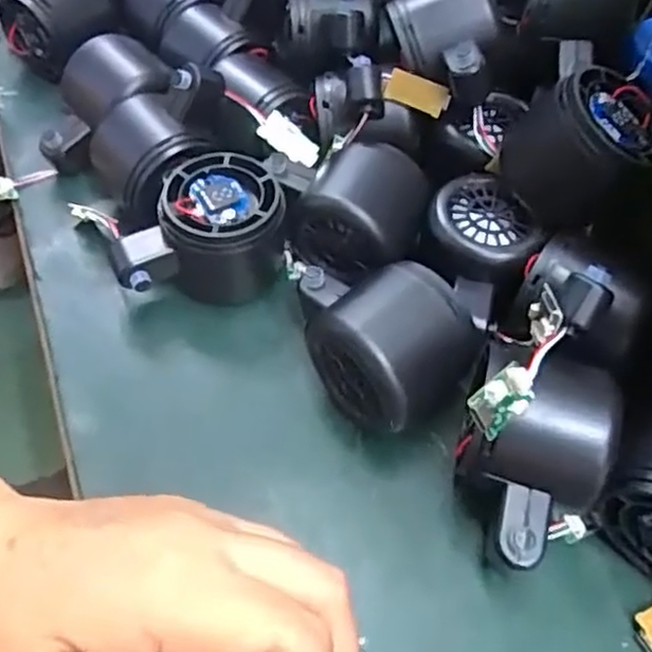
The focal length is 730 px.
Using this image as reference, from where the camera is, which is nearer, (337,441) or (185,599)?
(185,599)

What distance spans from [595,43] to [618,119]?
0.075 metres

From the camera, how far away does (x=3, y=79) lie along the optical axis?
0.447m

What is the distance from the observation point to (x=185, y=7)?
0.418m

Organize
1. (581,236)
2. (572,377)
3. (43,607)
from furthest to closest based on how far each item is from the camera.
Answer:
(581,236) → (572,377) → (43,607)

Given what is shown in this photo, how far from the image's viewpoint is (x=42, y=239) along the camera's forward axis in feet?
1.250

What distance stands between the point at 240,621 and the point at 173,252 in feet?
0.597

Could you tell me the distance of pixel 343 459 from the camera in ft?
1.078

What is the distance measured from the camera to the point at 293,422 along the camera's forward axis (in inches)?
13.32

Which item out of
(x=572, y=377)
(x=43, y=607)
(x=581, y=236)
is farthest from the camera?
(x=581, y=236)

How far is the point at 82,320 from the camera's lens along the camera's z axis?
0.353 m

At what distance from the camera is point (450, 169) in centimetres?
36.3

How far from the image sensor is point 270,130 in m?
0.365

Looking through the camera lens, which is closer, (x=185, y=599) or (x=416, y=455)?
(x=185, y=599)

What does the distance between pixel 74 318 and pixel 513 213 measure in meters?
0.216

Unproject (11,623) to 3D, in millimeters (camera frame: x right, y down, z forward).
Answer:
(-80, 74, 193)

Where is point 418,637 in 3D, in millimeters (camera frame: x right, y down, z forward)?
(34, 114, 288)

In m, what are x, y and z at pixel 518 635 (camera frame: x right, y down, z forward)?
(0.071, 0.112, 0.285)

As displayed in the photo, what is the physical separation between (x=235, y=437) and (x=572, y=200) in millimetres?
184

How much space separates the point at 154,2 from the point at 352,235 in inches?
8.72

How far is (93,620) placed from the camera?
0.194m

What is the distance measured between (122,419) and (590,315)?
0.207 m
